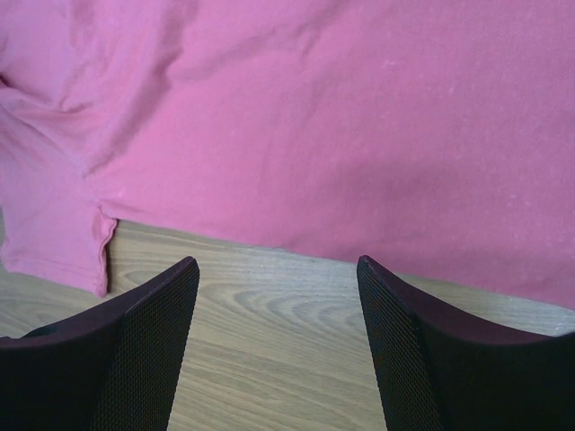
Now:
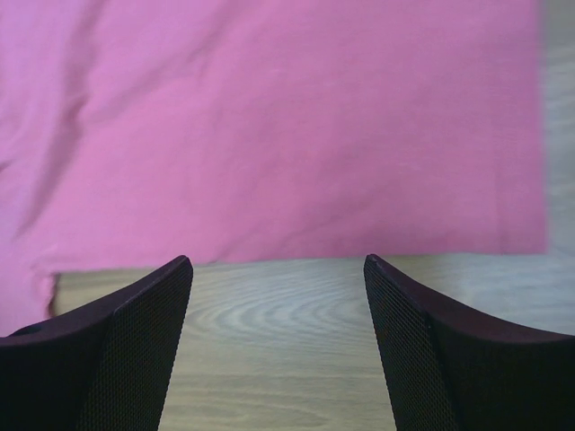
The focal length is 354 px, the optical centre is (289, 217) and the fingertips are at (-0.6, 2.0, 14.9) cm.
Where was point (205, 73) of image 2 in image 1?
[310, 50]
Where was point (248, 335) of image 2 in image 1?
[298, 327]
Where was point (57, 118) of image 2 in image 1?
[147, 68]
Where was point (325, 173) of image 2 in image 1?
[420, 186]
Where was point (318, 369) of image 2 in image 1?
[362, 378]
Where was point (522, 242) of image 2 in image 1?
out of view
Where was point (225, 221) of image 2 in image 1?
[299, 210]
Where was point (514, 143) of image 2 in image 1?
out of view
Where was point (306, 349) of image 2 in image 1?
[354, 356]
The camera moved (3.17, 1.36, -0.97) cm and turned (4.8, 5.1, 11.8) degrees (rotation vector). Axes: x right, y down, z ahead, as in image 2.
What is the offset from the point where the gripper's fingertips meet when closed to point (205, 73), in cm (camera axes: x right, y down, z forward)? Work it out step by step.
Same point in image 1: (310, 50)
Lens distortion: small
Without the rotation = (310, 50) rotated by (-4.8, -5.1, -11.8) degrees = (248, 87)
Shift in x = 248 - 205 = 43 px
Pixels from centre = 248 - 289 = -41 px
Depth = (focal length * move right - pixels from centre * move ahead) / shift = (354 * 3.17 - (-41) * (-0.97)) / 43 = (1122.18 - 39.77) / 43 = 1082.41 / 43 = 25.2 cm
Right of the camera ~ -6.1 cm
Down from the camera ~ -10.3 cm
Offset = (right, down, depth) - fingertips = (-6.1, -10.3, 25.2) - (-0.6, 2.0, 14.9) = (-5.5, -12.3, 10.3) cm
Between the fingers? no
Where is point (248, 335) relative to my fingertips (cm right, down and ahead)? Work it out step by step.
Same point in image 1: (298, 327)
Lens distortion: small
Without the rotation = (298, 327) rotated by (-4.8, -5.1, -11.8) degrees = (293, 359)
Shift in x = 293 - 248 = 45 px
Pixels from centre = 293 - 289 = 4 px
Depth = (focal length * move right - pixels from centre * move ahead) / shift = (354 * 3.17 - 4 * (-0.97)) / 45 = (1122.18 - (-3.88)) / 45 = 1126.06 / 45 = 25.0 cm
Right of the camera = (x - centre x) * depth / focal length = (248 - 289) * 25.0 / 354 = -2.9 cm
Down from the camera = (y - centre y) * depth / focal length = (335 - 217) * 25.0 / 354 = 8.3 cm
Offset = (right, down, depth) - fingertips = (-2.9, 8.3, 25.0) - (-0.6, 2.0, 14.9) = (-2.3, 6.3, 10.1) cm
Between the fingers? no
